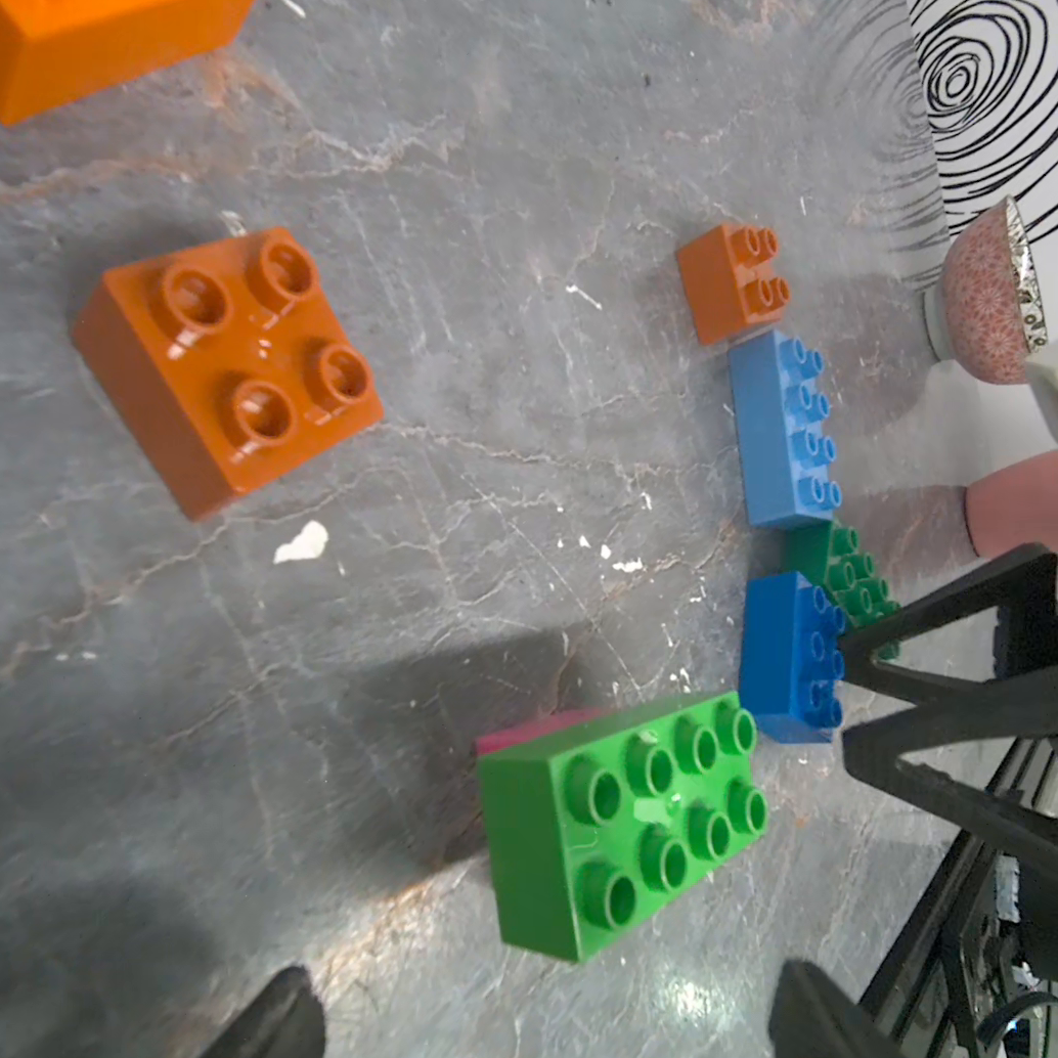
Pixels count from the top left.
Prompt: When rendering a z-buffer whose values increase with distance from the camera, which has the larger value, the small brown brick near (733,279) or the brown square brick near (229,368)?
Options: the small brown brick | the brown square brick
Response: the small brown brick

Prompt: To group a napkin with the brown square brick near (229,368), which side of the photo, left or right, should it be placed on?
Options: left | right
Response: left

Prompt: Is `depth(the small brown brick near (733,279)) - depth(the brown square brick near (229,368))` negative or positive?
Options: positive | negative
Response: positive

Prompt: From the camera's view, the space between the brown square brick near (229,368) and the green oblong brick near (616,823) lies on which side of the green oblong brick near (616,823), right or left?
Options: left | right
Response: left

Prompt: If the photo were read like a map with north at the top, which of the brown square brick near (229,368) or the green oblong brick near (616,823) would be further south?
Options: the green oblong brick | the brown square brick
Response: the green oblong brick

